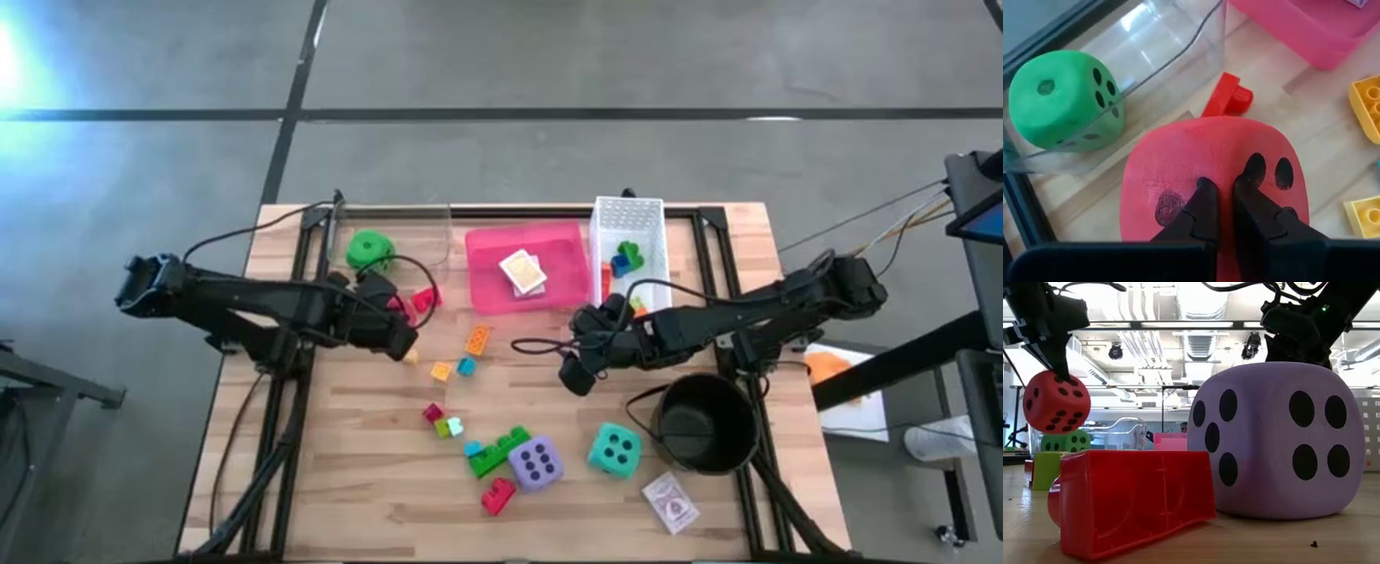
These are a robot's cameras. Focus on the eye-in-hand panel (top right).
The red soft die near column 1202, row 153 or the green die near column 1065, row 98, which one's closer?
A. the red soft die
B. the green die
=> A
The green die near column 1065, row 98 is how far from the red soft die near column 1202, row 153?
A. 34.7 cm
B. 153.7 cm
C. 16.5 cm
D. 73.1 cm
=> C
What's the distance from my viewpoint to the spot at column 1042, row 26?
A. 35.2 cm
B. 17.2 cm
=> A
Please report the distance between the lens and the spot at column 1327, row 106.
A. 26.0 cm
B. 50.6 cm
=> A
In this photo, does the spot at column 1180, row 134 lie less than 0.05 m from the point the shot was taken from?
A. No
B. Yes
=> A
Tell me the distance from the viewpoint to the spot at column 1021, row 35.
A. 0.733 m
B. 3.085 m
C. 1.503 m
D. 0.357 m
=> D
